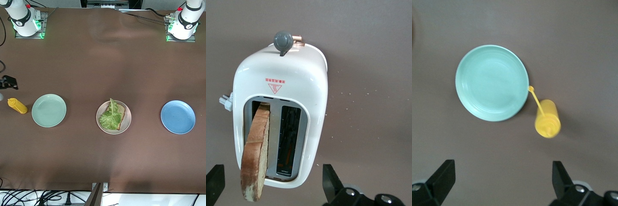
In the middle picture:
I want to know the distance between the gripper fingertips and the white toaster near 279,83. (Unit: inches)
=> Around 3.8 in, I'd say.
